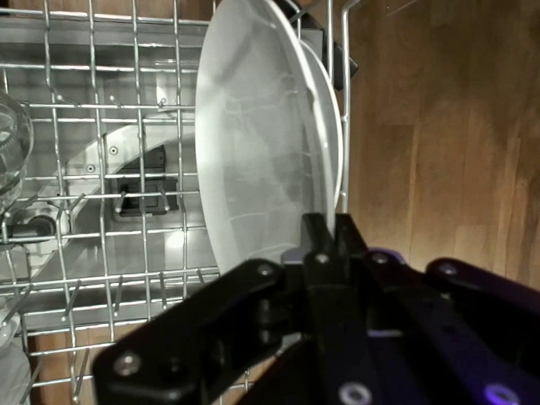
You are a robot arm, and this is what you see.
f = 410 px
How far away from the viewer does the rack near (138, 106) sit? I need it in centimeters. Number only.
42.9
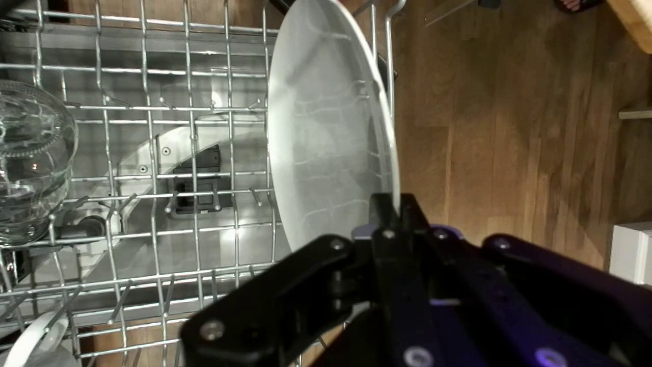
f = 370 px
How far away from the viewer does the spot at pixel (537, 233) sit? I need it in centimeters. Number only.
128.3
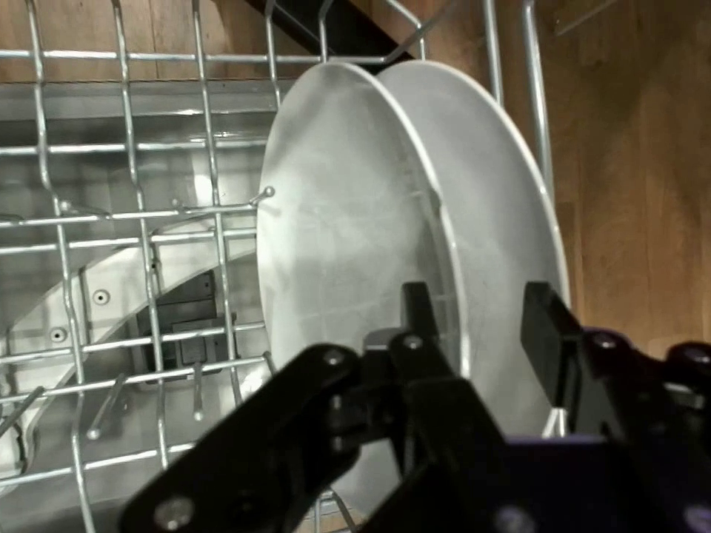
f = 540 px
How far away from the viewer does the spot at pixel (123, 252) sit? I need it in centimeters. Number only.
34.0
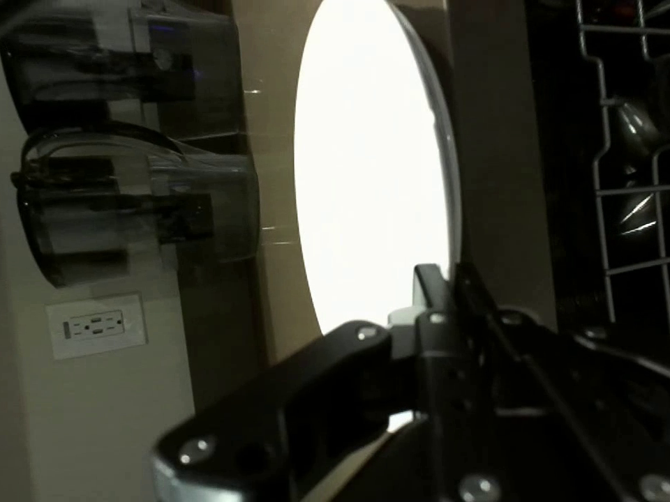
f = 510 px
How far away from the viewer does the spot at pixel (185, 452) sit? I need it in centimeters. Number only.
8.5
